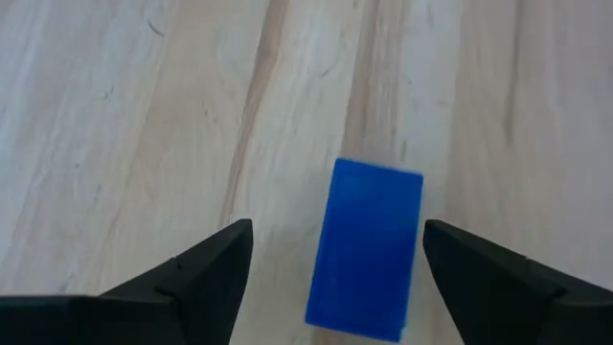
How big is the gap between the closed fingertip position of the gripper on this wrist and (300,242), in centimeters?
2.2

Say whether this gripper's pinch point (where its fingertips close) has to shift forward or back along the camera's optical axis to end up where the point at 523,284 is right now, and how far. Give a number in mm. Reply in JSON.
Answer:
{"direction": "back", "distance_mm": 46}

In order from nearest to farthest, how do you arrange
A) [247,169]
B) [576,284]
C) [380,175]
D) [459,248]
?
1. [576,284]
2. [459,248]
3. [380,175]
4. [247,169]

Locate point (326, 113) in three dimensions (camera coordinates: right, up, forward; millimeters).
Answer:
(7, 27, 135)

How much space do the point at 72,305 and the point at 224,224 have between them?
93mm

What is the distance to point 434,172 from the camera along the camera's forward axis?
127 mm

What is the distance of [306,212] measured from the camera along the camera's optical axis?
127mm

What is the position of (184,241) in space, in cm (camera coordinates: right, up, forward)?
(-5.2, -2.7, 12.8)

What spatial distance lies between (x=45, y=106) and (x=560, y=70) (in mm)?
233

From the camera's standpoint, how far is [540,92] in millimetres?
130

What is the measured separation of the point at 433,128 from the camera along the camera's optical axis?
13.0 cm

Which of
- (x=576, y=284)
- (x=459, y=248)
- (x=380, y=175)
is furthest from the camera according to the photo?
(x=380, y=175)

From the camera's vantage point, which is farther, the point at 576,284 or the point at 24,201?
the point at 24,201

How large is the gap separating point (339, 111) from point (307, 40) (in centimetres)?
3.8

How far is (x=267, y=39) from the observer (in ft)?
0.473

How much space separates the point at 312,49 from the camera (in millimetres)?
141

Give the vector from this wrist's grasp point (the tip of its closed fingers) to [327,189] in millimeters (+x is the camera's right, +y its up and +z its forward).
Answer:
(-3, 14, 19)

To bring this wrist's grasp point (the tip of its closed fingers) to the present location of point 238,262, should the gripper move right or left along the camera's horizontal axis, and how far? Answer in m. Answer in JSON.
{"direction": "left", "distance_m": 0.031}

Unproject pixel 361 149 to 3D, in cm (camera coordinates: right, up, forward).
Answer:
(2.2, 1.1, 13.1)

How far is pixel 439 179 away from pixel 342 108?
5.0 centimetres

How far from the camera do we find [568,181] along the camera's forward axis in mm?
122

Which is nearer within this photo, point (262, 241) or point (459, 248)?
point (459, 248)

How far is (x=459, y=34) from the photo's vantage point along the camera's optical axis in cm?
13.8

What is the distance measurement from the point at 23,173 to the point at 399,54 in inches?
7.01

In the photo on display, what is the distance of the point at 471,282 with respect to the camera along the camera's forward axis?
8.1cm

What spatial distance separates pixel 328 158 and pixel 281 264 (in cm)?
4.7

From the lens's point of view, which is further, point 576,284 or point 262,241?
point 262,241
